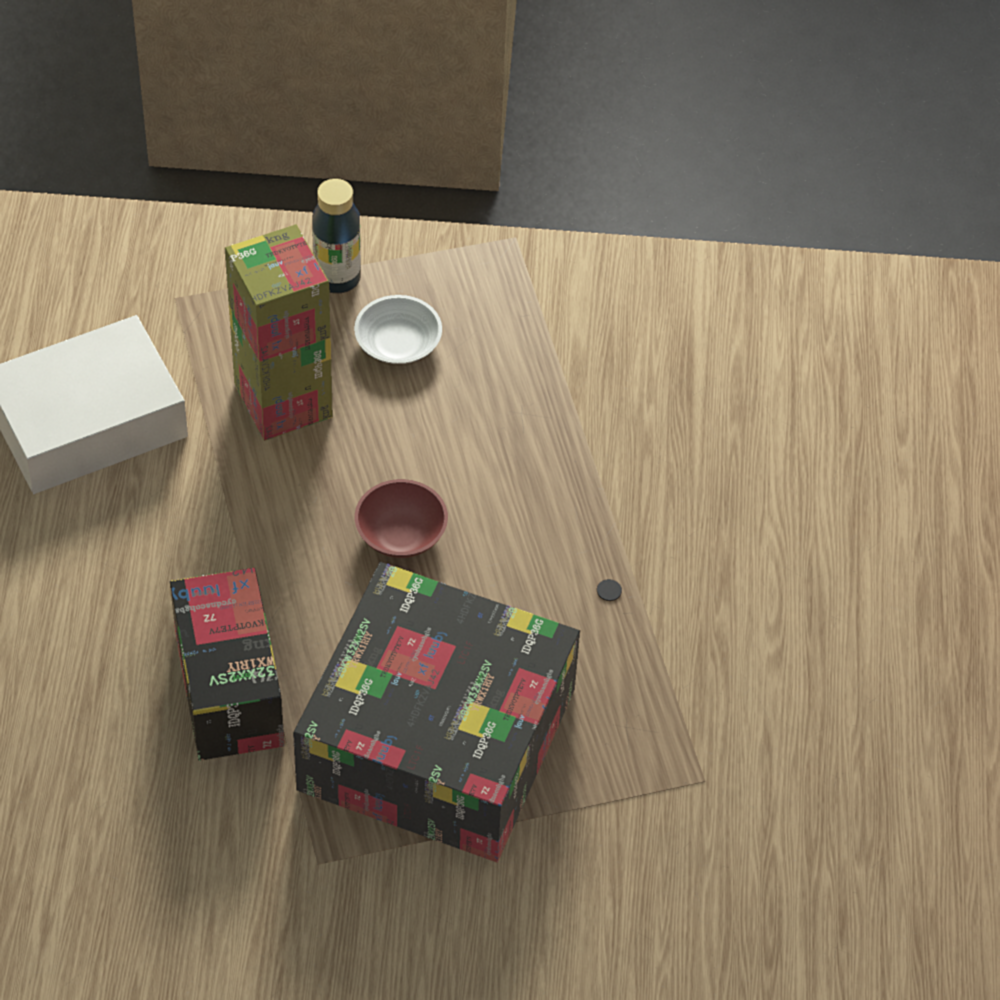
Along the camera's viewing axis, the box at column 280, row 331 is 2.35 meters out.
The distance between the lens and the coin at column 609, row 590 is 2.38 meters.
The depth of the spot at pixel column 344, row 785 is 2.22 meters.
